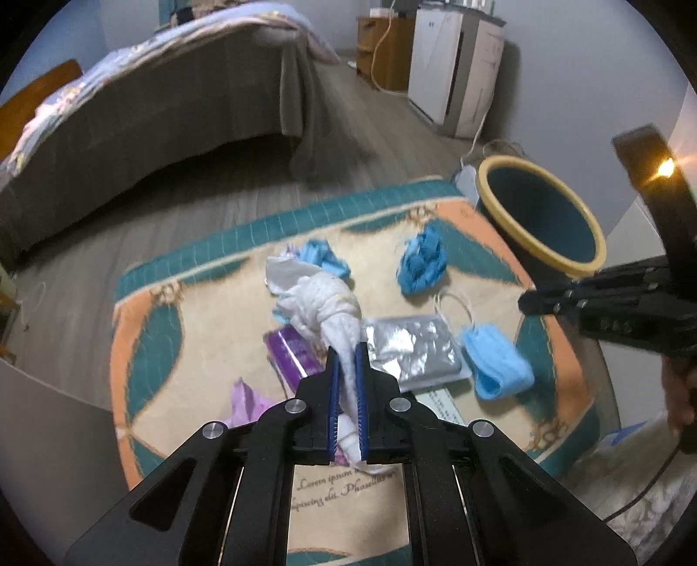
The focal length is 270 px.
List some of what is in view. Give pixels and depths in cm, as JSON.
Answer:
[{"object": "bed", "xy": [153, 104], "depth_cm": 44.2}, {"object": "purple wrapper", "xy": [248, 405], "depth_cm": 18.2}, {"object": "crumpled white tissue", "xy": [325, 302], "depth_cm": 13.5}, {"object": "patterned mat", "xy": [144, 331], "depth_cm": 23.0}]

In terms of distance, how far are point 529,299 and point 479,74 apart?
1.022m

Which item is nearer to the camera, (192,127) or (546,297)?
(546,297)

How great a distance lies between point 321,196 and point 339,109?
67.9 centimetres

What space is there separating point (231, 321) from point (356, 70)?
1967 mm

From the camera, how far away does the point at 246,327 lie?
0.244m

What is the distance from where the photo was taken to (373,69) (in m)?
1.125

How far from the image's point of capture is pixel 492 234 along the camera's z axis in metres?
0.303

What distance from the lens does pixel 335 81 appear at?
4.428 feet

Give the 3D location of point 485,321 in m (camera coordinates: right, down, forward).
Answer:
(0.136, 0.034, 0.243)

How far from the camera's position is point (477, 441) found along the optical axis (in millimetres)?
60

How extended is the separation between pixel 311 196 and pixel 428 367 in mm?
594

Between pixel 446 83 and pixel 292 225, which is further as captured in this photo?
pixel 446 83

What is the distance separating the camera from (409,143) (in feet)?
2.821

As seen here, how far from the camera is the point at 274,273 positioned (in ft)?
0.526

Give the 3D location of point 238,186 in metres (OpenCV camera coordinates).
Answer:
(-0.328, -0.301, 0.710)

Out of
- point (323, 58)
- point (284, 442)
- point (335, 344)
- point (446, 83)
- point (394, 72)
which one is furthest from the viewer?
point (394, 72)

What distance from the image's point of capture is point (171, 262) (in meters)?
0.271
